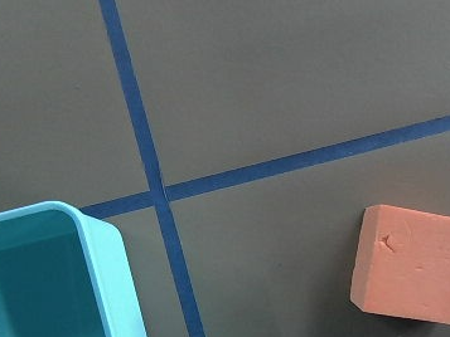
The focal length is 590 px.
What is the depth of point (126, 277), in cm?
35.5
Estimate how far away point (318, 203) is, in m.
0.379
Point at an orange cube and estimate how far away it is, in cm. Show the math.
Position in the image: (420, 264)
Endpoints: (409, 318), (427, 213)
Apparent size = √((427 − 409)² + (318 − 213)²) = 107 px
True size ≈ 6.0 cm
Distance = focal length × true size / apparent size = 590 × 6.0 / 107 = 33.1 cm
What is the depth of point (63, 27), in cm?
36.5
